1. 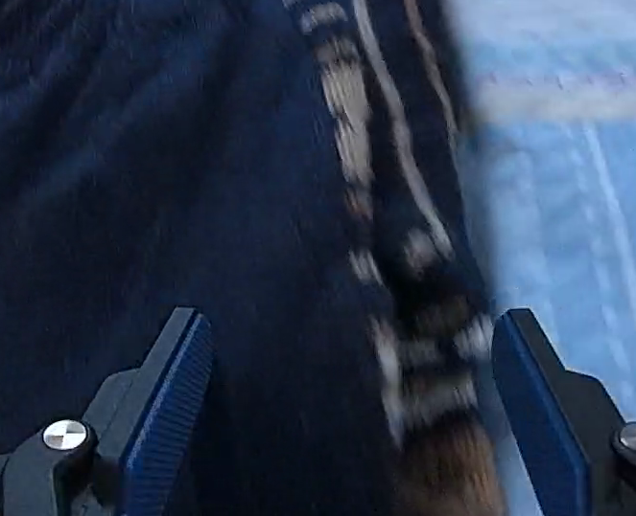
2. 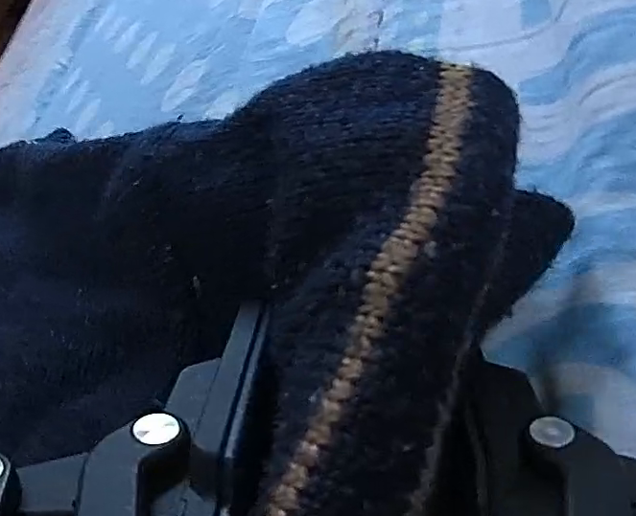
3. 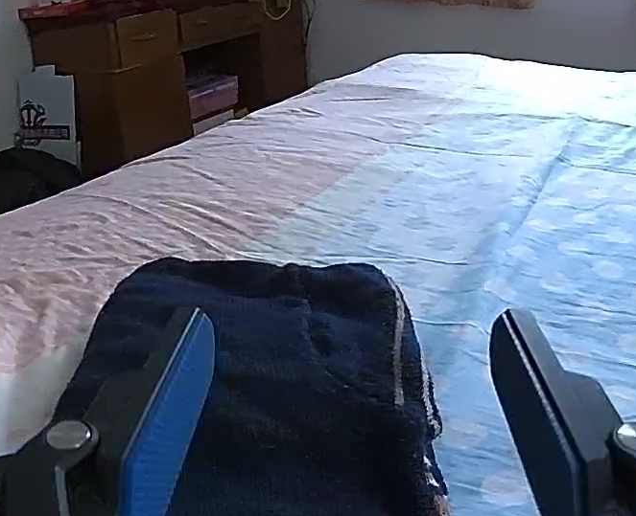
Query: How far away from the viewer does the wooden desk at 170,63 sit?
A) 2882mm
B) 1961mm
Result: B
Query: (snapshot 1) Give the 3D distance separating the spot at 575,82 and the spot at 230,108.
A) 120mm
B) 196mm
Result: A
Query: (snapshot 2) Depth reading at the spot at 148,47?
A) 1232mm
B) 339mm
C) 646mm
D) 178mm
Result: B
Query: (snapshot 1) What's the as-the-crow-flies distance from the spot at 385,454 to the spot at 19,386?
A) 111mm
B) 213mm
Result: A
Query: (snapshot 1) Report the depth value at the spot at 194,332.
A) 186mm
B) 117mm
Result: B
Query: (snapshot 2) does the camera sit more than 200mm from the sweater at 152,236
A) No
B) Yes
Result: A
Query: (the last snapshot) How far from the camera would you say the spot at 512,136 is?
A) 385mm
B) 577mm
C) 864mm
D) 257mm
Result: C
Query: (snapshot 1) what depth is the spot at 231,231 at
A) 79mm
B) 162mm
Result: B
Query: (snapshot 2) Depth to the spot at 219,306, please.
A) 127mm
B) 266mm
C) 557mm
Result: A
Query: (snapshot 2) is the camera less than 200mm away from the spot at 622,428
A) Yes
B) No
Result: A
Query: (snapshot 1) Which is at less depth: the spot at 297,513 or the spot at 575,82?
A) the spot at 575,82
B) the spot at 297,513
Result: B
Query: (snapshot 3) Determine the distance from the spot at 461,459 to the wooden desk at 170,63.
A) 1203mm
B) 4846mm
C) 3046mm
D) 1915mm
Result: D
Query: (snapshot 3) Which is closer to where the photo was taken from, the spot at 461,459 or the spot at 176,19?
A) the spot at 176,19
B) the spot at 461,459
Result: B
